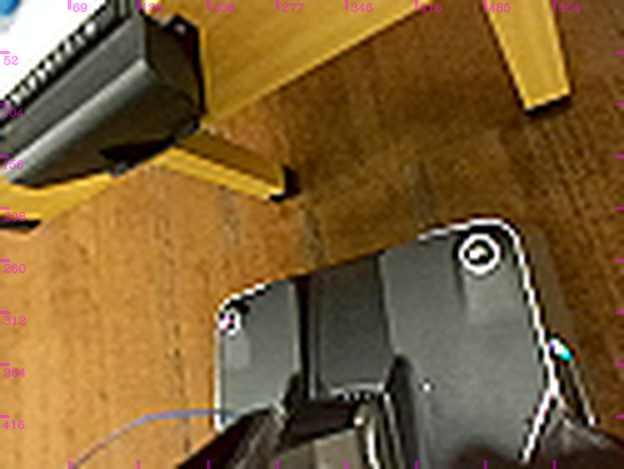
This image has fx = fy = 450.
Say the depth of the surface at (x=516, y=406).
56.8 cm

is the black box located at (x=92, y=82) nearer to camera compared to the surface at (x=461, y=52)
yep

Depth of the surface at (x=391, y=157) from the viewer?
109.1 cm

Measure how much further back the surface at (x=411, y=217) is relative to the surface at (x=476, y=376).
42.0 cm

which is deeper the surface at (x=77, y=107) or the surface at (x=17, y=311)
the surface at (x=17, y=311)

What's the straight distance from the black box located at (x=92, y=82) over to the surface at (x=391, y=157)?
82.3 cm

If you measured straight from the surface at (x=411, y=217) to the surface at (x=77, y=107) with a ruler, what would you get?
78.7 cm

